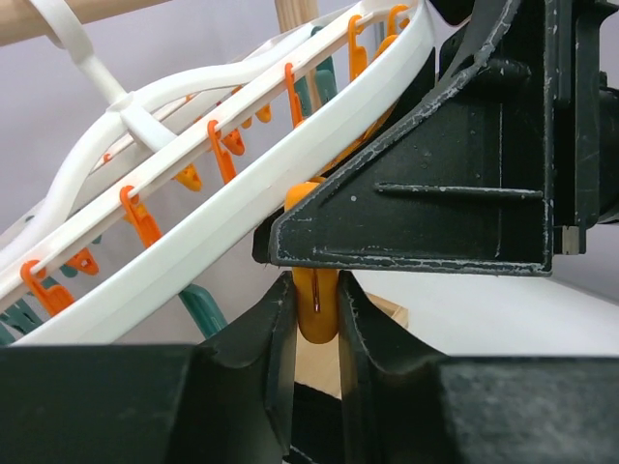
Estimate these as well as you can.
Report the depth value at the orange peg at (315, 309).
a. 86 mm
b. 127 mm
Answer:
b
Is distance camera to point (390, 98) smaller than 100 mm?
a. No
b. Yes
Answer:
a
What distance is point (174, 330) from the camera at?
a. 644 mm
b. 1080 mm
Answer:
a
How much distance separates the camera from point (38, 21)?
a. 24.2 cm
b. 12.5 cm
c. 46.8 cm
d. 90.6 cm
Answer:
a
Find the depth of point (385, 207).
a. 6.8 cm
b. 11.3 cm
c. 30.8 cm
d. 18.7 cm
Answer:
b
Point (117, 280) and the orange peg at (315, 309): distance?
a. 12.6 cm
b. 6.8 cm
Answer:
b
